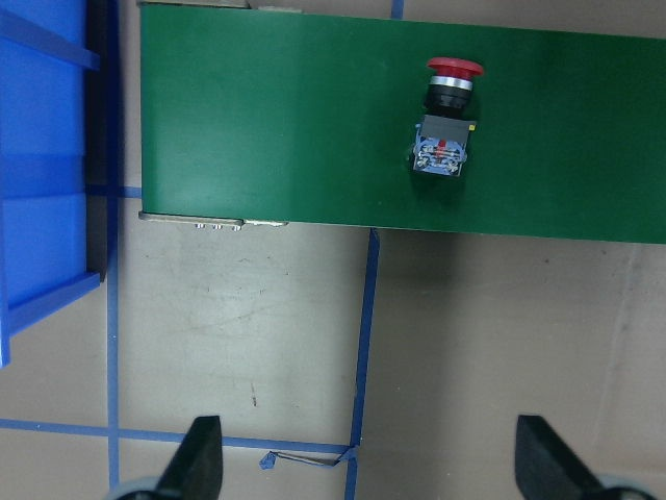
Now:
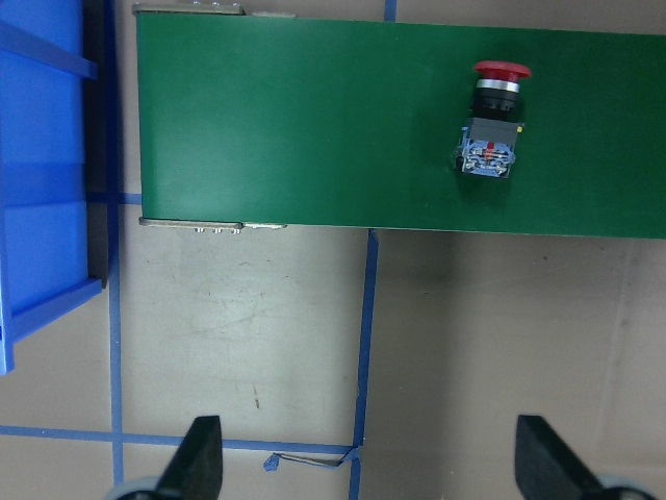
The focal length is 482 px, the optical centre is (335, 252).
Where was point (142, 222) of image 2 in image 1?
[141, 216]
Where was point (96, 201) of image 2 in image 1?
[96, 194]
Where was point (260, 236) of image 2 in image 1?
[261, 233]
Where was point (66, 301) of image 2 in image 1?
[63, 294]
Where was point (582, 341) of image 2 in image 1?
[582, 344]
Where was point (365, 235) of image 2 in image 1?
[366, 235]
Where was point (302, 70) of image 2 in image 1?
[306, 65]
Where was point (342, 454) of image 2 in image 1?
[339, 454]
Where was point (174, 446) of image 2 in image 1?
[170, 443]
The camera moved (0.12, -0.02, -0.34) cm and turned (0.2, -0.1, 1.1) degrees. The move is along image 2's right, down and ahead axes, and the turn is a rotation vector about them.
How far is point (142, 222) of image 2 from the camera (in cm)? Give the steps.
Match in image 1: (141, 216)
Lens distortion: small
Corrected for the turn = (141, 216) rotated by (-0.2, 0.1, -1.1) degrees = (141, 221)
Parallax in x = 141 − 142 = -1 px, too small to triangulate
Depth ≈ 37.4 cm
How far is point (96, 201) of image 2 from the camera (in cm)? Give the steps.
Match in image 1: (96, 194)
Lens distortion: small
Corrected for the turn = (96, 194) rotated by (-0.2, 0.1, -1.1) degrees = (96, 200)
Parallax in y = 200 − 201 = -1 px, too small to triangulate
Depth ≈ 43.9 cm
